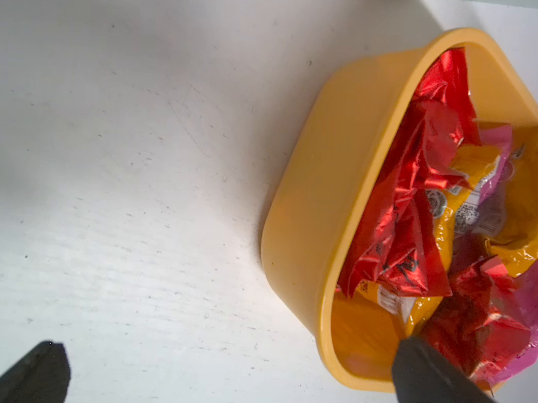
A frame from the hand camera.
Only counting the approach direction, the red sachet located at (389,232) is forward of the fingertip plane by 47 millimeters.
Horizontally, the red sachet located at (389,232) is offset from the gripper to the right.
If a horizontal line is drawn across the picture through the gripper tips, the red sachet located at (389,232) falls above it.
